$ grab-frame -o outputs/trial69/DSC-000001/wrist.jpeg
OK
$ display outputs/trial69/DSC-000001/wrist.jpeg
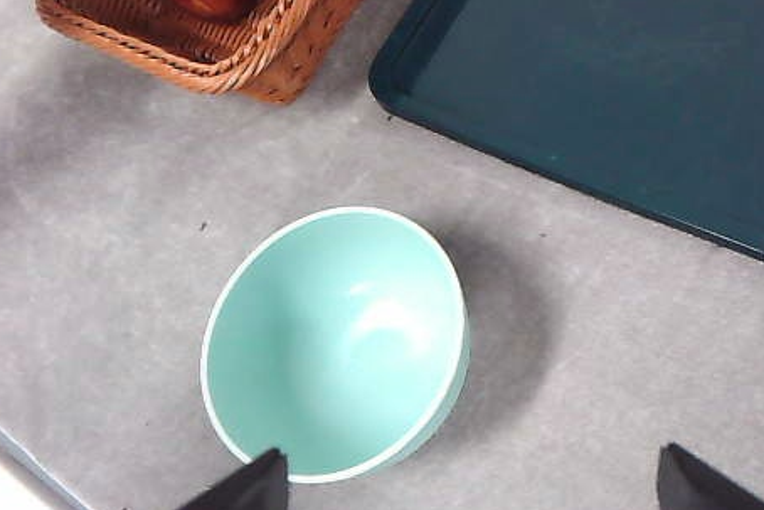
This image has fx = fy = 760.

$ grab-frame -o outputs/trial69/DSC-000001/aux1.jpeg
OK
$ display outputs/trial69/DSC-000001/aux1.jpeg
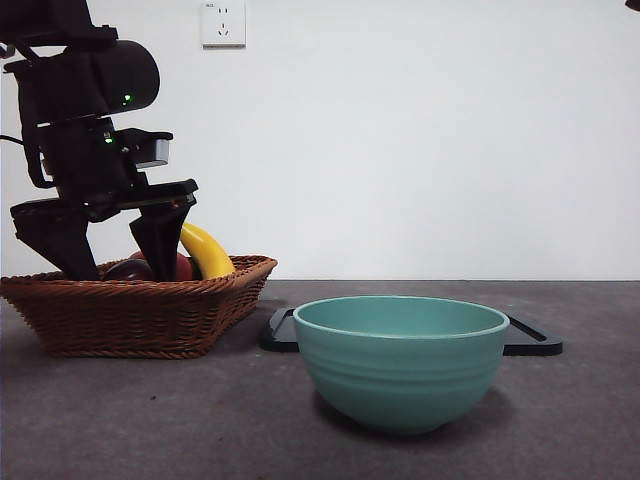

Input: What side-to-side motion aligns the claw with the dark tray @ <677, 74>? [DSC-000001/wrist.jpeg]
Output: 3.9 in to the right
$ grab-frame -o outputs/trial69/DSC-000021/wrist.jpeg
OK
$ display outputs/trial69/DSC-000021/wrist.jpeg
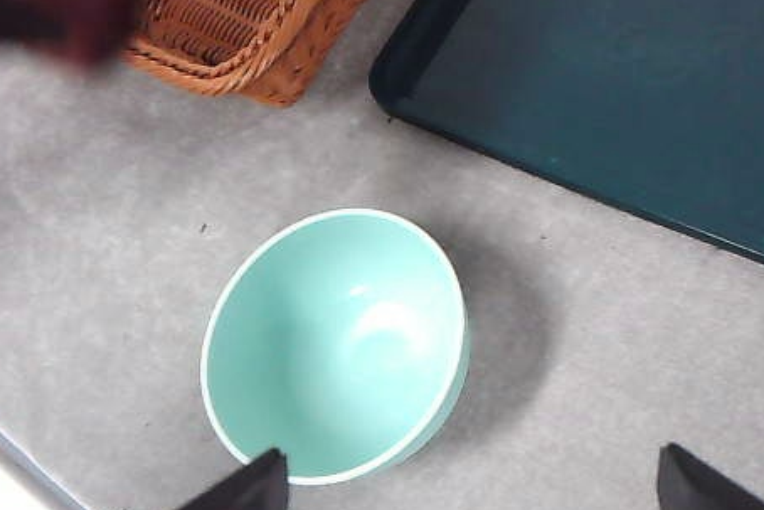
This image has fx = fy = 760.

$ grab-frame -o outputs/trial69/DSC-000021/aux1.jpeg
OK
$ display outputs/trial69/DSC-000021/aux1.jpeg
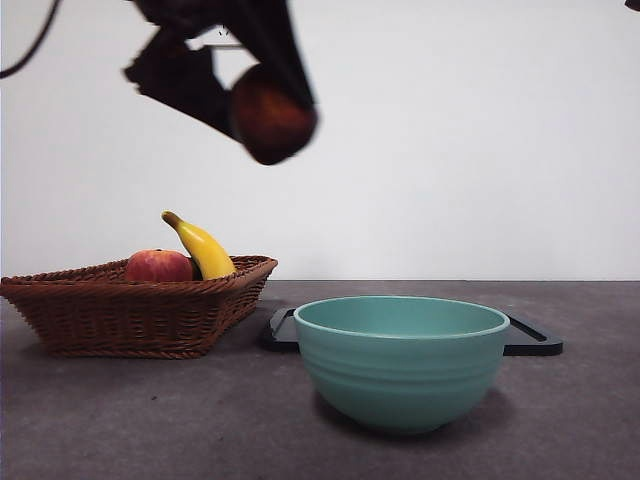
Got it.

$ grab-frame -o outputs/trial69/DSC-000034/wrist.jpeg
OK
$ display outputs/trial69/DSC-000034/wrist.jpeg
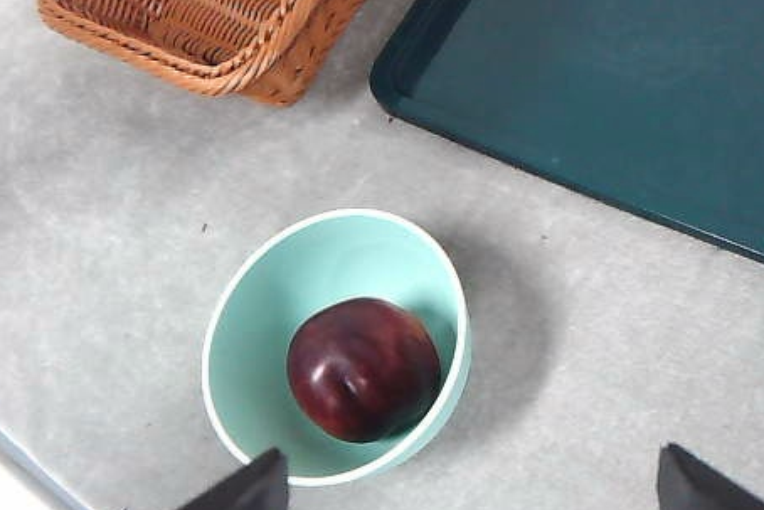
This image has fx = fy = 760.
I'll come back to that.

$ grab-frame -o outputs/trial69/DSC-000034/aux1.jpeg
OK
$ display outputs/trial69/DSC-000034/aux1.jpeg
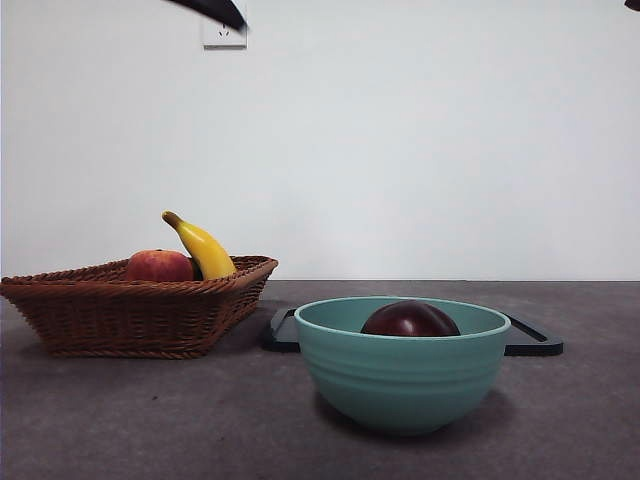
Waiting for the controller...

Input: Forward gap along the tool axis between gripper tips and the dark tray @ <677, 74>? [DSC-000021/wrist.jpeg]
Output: 11.0 in
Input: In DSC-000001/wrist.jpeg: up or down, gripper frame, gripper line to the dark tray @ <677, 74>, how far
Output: 1.4 in up
